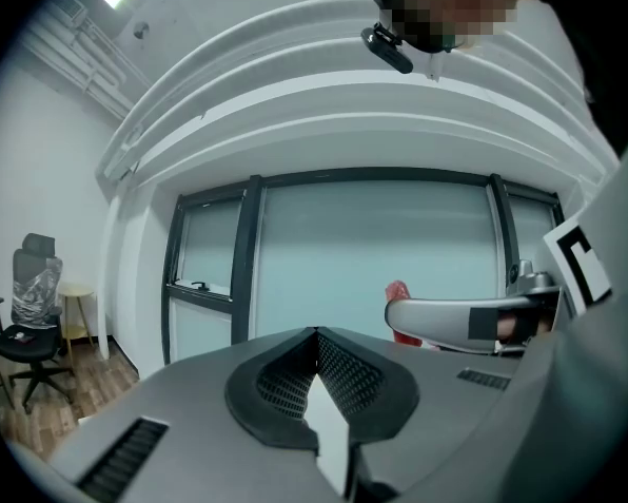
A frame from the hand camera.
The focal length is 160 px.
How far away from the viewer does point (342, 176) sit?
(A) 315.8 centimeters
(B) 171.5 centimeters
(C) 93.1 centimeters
(C) 93.1 centimeters
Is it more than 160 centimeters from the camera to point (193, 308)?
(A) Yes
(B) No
(B) No
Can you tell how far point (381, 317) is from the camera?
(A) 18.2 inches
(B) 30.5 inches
(B) 30.5 inches
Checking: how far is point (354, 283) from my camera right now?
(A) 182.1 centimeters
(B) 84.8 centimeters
(B) 84.8 centimeters
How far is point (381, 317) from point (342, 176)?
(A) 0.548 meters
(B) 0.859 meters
(B) 0.859 meters
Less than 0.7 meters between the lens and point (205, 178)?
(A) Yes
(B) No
(B) No
